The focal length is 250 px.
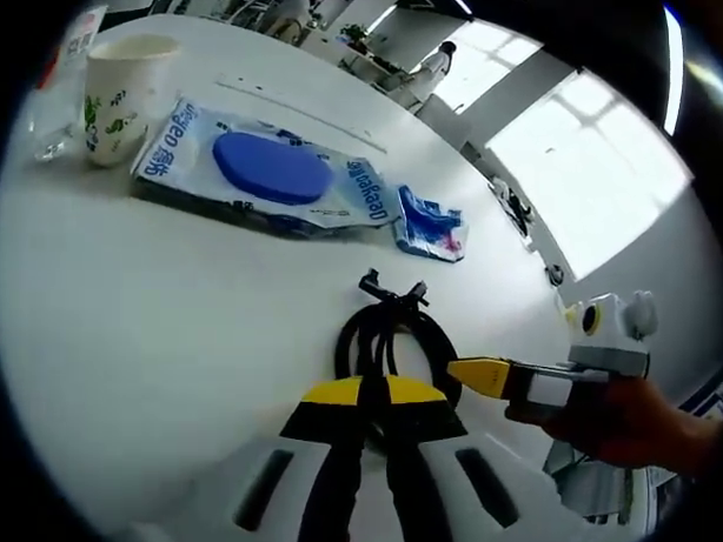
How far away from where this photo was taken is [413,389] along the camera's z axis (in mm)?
91

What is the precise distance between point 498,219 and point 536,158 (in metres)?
1.915

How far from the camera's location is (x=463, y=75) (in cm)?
247.5

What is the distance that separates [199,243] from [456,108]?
3455 mm

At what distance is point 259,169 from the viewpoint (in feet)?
0.524

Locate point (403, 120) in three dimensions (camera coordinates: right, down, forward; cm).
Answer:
(12.3, -46.3, 65.6)

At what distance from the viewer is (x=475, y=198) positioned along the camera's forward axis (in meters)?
0.650

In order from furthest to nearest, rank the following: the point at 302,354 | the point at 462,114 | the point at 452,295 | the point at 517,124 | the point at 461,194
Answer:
the point at 462,114, the point at 517,124, the point at 461,194, the point at 452,295, the point at 302,354

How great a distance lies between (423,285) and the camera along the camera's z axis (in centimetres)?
18.6

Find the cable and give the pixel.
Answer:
[389, 335]

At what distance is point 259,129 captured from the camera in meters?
0.191

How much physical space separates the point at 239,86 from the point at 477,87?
344.5 cm

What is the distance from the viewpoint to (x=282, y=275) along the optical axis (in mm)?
146

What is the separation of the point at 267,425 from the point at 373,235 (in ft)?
0.580

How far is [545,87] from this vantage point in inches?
61.99

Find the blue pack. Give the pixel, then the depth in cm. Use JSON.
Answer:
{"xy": [256, 174], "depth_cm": 15.5}

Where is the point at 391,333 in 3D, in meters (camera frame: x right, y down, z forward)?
(0.020, 0.043, 0.166)

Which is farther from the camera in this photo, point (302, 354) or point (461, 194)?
point (461, 194)

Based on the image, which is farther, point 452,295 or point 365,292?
point 452,295
